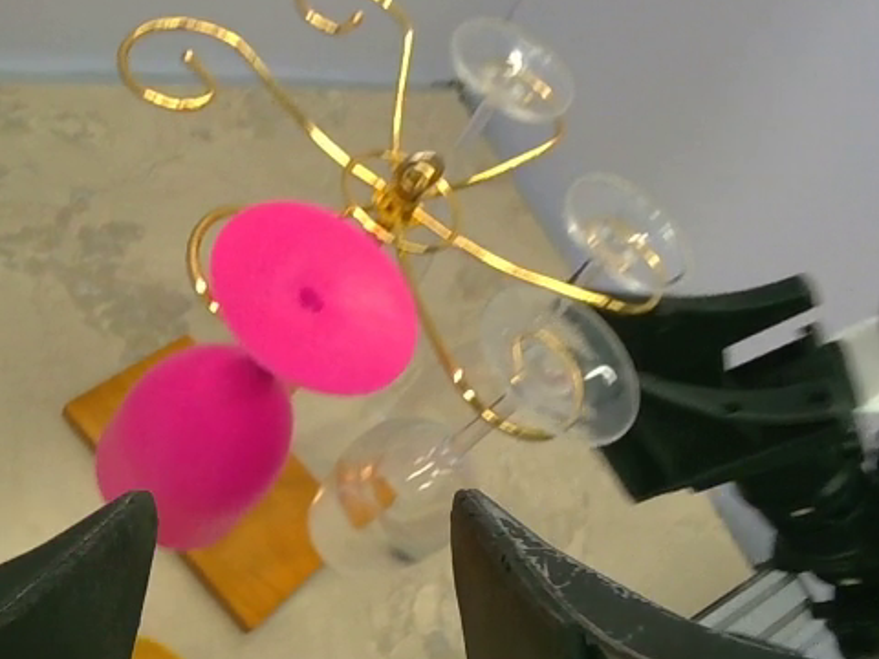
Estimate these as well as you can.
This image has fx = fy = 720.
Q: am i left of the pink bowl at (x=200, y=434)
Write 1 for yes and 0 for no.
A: 0
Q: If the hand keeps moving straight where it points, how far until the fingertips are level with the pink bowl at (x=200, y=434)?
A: Around 8.8 cm forward.
